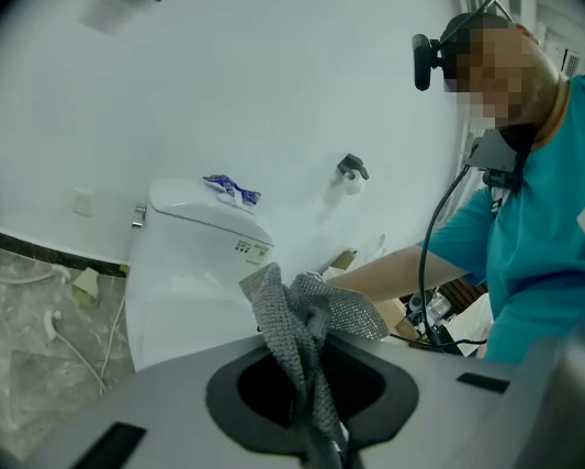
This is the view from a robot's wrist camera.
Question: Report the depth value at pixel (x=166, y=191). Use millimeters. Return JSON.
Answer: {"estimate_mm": 328}

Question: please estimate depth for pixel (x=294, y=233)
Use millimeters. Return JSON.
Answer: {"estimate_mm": 1066}

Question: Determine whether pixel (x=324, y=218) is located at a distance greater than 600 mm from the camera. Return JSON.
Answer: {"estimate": true}

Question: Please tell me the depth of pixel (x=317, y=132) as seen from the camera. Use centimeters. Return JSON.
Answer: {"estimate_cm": 68.2}

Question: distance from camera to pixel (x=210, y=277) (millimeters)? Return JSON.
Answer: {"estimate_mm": 478}

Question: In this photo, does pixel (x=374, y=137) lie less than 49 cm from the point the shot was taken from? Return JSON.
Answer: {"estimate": false}

